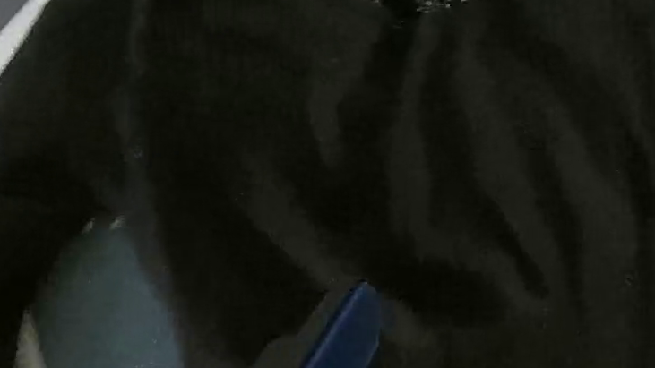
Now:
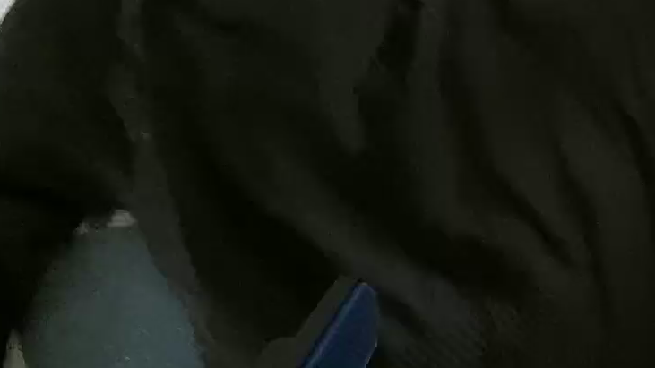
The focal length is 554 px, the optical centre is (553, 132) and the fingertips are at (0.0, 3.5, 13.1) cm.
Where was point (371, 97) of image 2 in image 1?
[364, 111]
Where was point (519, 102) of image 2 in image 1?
[511, 119]
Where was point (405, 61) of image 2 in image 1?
[399, 74]
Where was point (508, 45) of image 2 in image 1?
[510, 56]
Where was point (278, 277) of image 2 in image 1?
[261, 286]
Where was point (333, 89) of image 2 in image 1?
[322, 105]
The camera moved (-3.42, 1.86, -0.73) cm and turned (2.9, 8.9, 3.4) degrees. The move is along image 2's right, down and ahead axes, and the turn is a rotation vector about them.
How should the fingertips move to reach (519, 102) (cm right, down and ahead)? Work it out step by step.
Match in image 1: (511, 119)
Lens distortion: small
With the camera's turn undone = (511, 119) rotated by (-2.9, -8.9, -3.4) degrees = (423, 152)
Shift in x = 423 − 519 = -96 px
Pixels from centre = 423 − 553 = -130 px
Depth = (focal length × move right − pixels from centre × move ahead) ÷ shift = (554 × (-3.42) − (-130) × (-0.73)) ÷ (-96) = (-1894.68 − 94.9) ÷ (-96) = -1989.58 ÷ (-96) = 20.7 cm
Right of the camera = (x − centre x) × depth ÷ focal length = (519 − 553) × 20.7 ÷ 554 = -1.3 cm
Down from the camera = (y − centre y) × depth ÷ focal length = (102 − 132) × 20.7 ÷ 554 = -1.1 cm
From the fingertips = (right, down, depth) − fingertips = (-1.3, -1.1, 20.7) − (0.0, 3.5, 13.1) = (-1.3, -4.6, 7.6) cm
Between the fingers? no
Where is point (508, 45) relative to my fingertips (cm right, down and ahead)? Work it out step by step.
Match in image 1: (510, 56)
Lens distortion: small
With the camera's turn undone = (510, 56) rotated by (-2.9, -8.9, -3.4) degrees = (418, 88)
Shift in x = 418 − 508 = -90 px
Pixels from centre = 418 − 553 = -135 px
Depth = (focal length × move right − pixels from centre × move ahead) ÷ shift = (554 × (-3.42) − (-135) × (-0.73)) ÷ (-90) = (-1894.68 − 98.55) ÷ (-90) = -1993.23 ÷ (-90) = 22.1 cm
Right of the camera = (x − centre x) × depth ÷ focal length = (508 − 553) × 22.1 ÷ 554 = -1.8 cm
Down from the camera = (y − centre y) × depth ÷ focal length = (45 − 132) × 22.1 ÷ 554 = -3.5 cm
From the fingertips = (right, down, depth) − fingertips = (-1.8, -3.5, 22.1) − (0.0, 3.5, 13.1) = (-1.8, -7.0, 9.0) cm
Between the fingers? no
